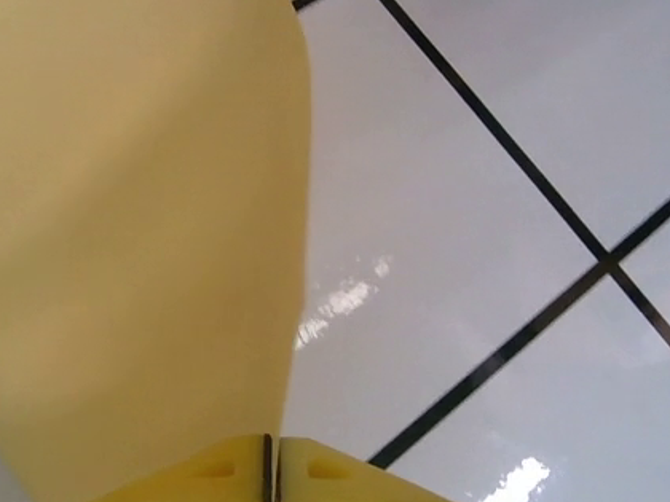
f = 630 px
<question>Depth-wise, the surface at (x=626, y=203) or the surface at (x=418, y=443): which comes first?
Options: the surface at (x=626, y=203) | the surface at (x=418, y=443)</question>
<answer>the surface at (x=418, y=443)</answer>
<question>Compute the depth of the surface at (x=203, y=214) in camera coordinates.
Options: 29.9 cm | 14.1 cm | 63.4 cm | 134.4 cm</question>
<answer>14.1 cm</answer>
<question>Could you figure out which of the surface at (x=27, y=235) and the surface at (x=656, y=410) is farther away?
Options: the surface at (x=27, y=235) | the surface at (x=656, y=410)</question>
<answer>the surface at (x=656, y=410)</answer>
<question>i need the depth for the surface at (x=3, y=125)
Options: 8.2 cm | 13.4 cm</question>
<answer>13.4 cm</answer>
